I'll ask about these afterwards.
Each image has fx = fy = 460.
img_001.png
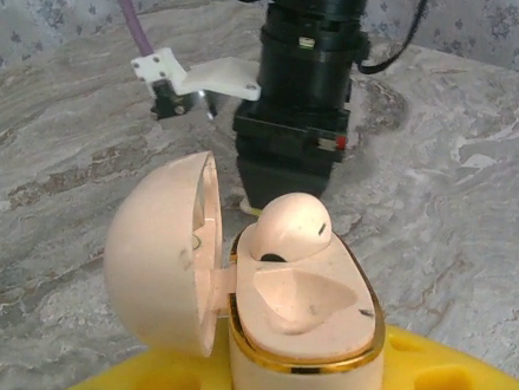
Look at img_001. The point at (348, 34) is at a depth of 0.248 metres.
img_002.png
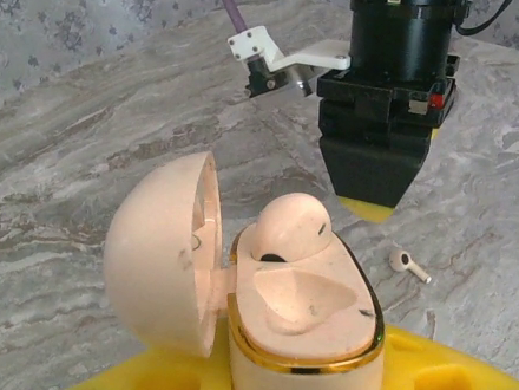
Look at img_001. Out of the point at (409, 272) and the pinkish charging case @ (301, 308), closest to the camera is the pinkish charging case @ (301, 308).
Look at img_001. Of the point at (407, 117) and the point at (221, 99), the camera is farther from the point at (407, 117).
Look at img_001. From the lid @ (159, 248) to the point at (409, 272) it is 0.288 metres.
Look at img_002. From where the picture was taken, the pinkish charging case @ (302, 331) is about 0.059 metres away.
